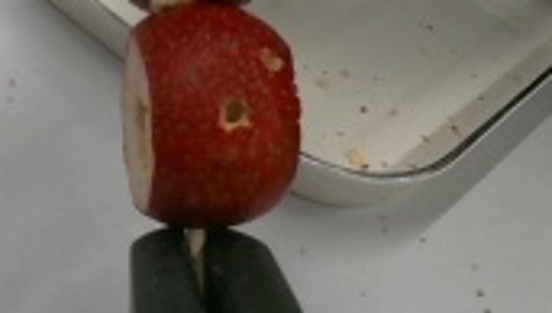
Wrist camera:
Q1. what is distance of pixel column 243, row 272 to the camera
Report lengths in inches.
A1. 3.5 inches

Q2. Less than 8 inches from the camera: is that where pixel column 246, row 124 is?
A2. yes

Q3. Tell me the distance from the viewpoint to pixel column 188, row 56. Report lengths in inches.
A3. 3.4 inches

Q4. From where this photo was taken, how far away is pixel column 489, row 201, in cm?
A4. 19.7 centimetres

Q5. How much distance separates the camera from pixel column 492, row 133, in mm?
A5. 215 millimetres

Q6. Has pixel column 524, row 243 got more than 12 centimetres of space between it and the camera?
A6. yes

